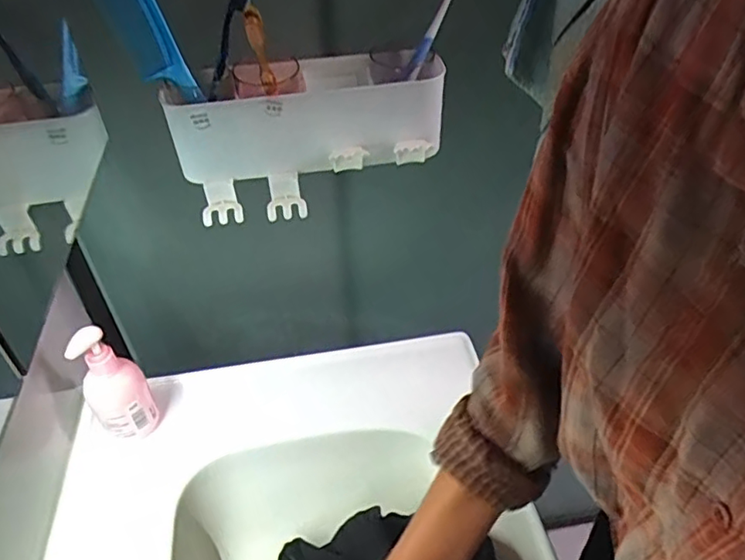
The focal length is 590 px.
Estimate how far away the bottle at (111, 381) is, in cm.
64.9
